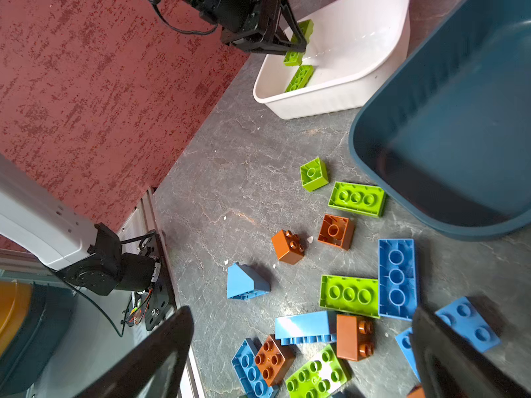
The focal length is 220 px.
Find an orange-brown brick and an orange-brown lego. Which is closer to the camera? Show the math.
Orange-brown brick: pixel (289, 250), depth ≈ 26.5 cm
Orange-brown lego: pixel (274, 357), depth ≈ 23.6 cm
Depths: 23.6 < 26.5
Closer to the camera: orange-brown lego
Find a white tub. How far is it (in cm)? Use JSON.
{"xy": [358, 46], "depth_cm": 37.4}
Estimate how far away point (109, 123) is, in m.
0.56
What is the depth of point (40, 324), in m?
0.56
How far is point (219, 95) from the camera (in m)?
0.68
